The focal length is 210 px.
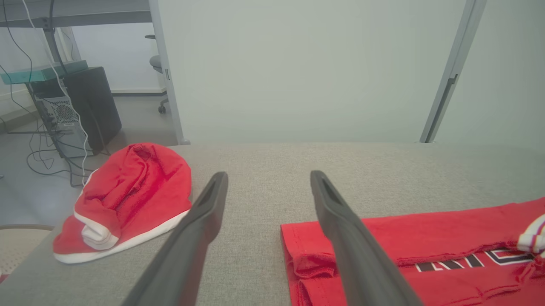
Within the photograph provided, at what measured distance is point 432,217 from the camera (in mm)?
270

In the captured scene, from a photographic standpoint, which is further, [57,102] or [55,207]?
[57,102]

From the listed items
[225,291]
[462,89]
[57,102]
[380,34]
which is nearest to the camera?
[225,291]

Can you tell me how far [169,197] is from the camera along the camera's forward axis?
289 mm

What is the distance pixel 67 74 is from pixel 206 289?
1446 mm

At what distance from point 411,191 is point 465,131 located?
30.70 inches

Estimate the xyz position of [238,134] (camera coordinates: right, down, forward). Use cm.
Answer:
(-13.5, -11.8, 84.4)

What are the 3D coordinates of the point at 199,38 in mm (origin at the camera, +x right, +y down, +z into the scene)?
(-236, -408, 673)

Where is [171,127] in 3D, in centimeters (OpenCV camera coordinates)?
(-85.5, -30.3, 176.9)

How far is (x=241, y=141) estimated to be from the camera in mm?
860

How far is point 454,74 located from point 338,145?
620 mm

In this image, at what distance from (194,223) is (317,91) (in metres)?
0.764

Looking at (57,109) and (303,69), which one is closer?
(303,69)

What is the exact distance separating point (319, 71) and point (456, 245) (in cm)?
64.0

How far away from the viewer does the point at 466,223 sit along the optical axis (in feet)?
0.858

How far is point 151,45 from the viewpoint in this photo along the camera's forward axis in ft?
7.946

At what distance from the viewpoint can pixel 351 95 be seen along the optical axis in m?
0.763

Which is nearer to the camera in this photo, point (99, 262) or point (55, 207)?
point (99, 262)

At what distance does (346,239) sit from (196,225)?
0.167 ft

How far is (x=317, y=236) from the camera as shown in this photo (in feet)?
0.783

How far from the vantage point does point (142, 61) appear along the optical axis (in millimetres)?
2549

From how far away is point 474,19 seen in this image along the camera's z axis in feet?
2.078

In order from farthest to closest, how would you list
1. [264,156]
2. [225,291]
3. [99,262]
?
[264,156] > [99,262] > [225,291]
